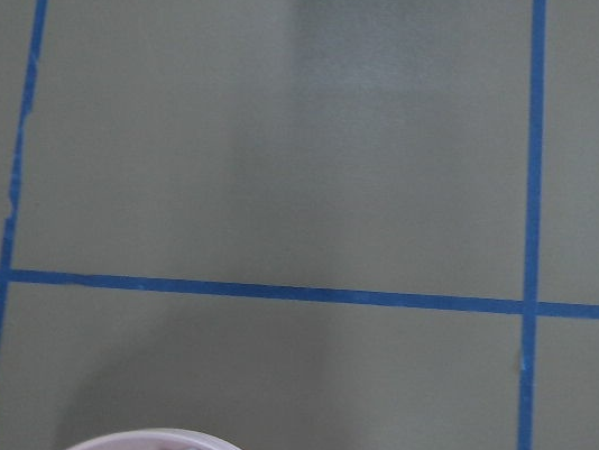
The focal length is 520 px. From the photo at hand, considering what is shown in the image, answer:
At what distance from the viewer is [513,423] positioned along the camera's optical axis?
36.5 cm

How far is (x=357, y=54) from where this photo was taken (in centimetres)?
41.1

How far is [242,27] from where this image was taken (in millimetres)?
423

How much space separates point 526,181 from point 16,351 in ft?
1.357

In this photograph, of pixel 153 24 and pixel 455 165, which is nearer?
pixel 455 165

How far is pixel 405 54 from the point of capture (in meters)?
0.407

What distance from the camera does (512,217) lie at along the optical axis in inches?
15.08

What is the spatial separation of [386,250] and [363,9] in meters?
0.193

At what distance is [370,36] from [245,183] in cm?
15.3

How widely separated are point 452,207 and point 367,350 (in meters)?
0.125

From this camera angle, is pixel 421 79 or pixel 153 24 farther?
pixel 153 24

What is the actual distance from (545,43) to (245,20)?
0.236 meters

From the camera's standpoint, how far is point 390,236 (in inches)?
15.37

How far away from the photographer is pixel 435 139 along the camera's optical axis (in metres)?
0.396

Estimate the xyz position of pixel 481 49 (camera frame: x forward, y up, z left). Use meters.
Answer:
(0.401, 0.135, -0.141)

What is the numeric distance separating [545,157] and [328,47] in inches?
7.37

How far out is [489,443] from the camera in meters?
0.365

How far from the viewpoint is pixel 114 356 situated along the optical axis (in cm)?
40.0

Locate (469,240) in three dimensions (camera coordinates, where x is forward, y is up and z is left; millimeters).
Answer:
(384, -12, -127)

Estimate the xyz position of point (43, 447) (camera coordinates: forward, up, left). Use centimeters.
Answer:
(39.6, -17.0, 19.6)
